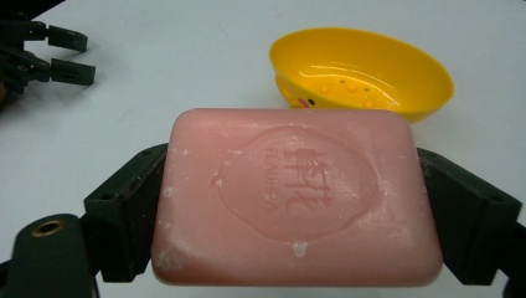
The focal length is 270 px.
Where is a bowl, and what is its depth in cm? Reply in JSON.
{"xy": [345, 68], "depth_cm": 21.9}
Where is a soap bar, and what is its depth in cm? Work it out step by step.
Location: (294, 207)
Endpoints: (160, 198), (427, 198)
Size in the image = 427 − 160 = 267 px
Real size ≈ 7.5 cm
Distance from the camera = focal length × real size ÷ size in the image = 270 × 7.5 ÷ 267 = 7.6 cm
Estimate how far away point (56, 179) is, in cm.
24.2
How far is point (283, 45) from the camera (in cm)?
21.4
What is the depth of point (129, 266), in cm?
6.7
